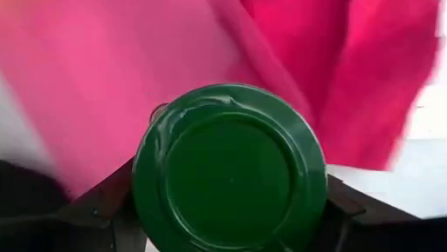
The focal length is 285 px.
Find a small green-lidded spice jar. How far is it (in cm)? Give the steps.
Location: (229, 172)
Edge pixels: (133, 176), (326, 176)
Apparent span = 326 − 133 = 193 px
True span ≈ 4.6 cm
Distance from the camera = focal length × true span ÷ apparent span = 285 × 4.6 ÷ 193 = 6.8 cm
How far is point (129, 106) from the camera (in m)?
0.275
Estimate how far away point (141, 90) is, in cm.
27.4
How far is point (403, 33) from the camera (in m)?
0.228
